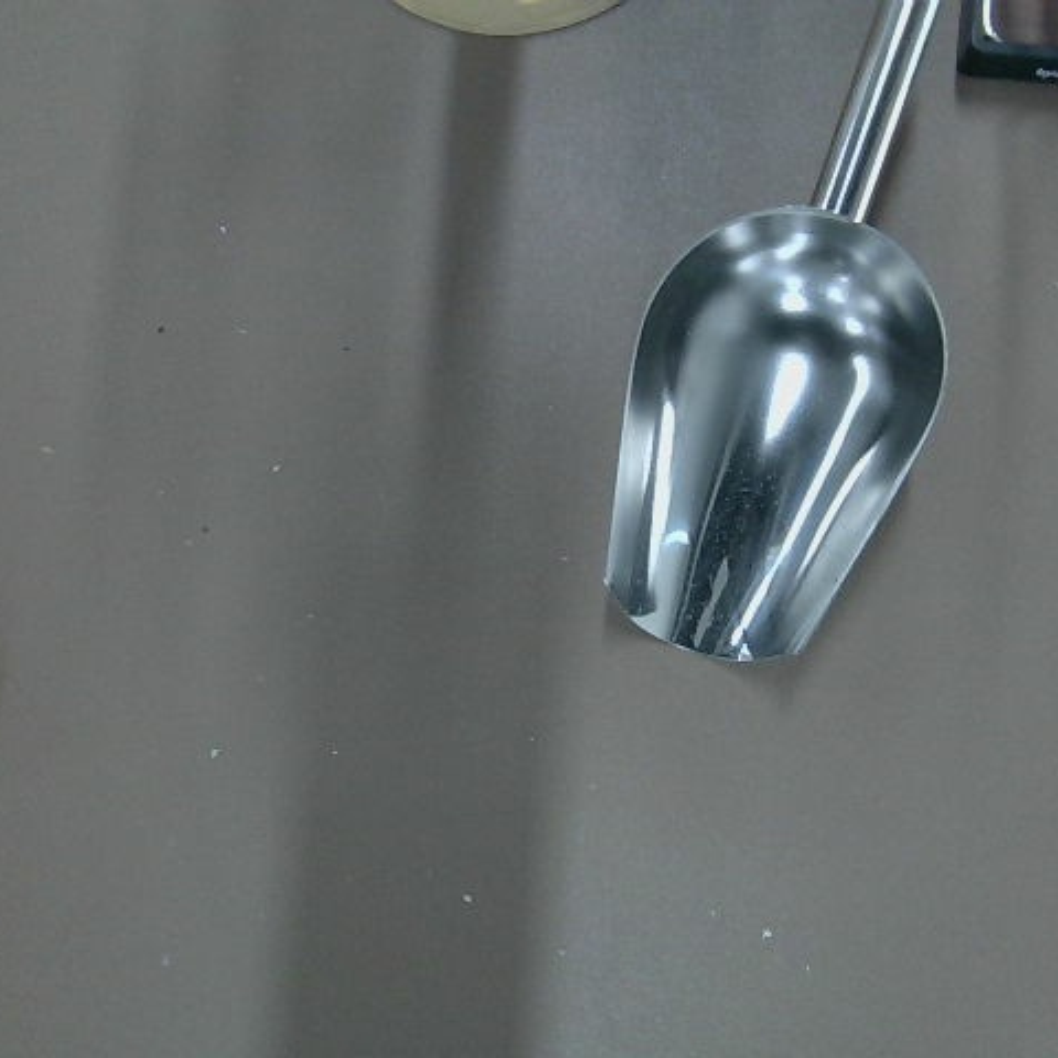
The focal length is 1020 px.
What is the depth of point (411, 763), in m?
0.358
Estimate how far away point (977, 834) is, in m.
0.346
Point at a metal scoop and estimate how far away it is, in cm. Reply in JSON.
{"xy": [772, 474], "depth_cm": 33.4}
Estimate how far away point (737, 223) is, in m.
0.320
